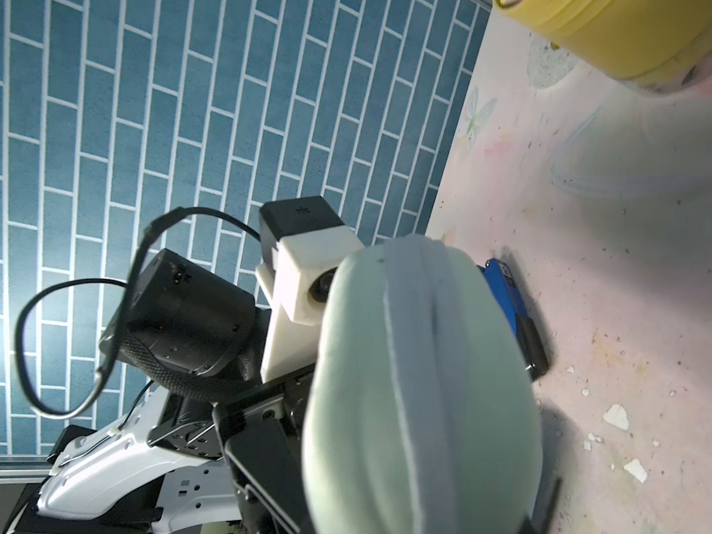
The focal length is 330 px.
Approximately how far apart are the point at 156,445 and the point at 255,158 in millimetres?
468

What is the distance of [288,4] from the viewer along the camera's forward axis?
0.585 m

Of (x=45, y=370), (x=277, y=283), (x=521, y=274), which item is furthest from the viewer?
(x=45, y=370)

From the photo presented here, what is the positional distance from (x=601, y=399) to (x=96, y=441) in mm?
462

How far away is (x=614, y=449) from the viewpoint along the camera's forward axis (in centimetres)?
23.1

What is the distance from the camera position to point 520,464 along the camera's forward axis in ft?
0.220

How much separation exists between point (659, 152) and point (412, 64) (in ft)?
1.634

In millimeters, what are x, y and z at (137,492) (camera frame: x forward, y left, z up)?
(405, 236, -232)

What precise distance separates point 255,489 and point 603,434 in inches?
10.46

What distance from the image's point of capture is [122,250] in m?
0.650

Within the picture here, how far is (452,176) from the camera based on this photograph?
0.605 metres

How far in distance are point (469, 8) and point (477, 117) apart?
0.766 feet

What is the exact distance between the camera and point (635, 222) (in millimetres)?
248

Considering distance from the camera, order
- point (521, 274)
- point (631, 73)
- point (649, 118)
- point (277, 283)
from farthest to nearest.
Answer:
point (521, 274) → point (649, 118) → point (631, 73) → point (277, 283)

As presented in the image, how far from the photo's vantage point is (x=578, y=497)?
9.92 inches

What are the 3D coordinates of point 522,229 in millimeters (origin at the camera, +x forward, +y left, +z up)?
(385, -205, 43)

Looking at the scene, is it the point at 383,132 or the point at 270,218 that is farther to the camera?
the point at 383,132

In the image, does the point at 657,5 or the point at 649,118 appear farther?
the point at 649,118

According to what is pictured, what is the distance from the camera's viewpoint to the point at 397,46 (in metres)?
0.625

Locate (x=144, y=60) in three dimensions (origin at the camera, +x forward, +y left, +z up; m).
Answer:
(0.581, 0.316, 0.294)

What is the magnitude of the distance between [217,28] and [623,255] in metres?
0.646

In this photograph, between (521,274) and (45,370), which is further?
(45,370)

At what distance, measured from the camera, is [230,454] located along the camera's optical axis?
0.150 meters
